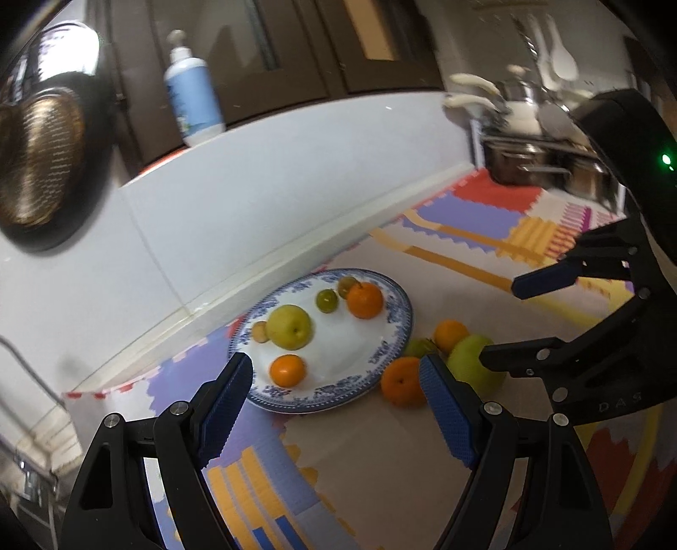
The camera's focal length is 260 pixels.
The depth of point (451,257) is 13.5 in.
Seen from the camera, point (392,476) lies at a depth of 5.9 in.
When point (251,203) and point (216,479) are compared by camera distance, the farther is point (251,203).
A string stretched from point (420,288) to point (216,479) would measure 12.1 in.
Seen from the camera, point (420,288) lies at a depth of 12.2 in.
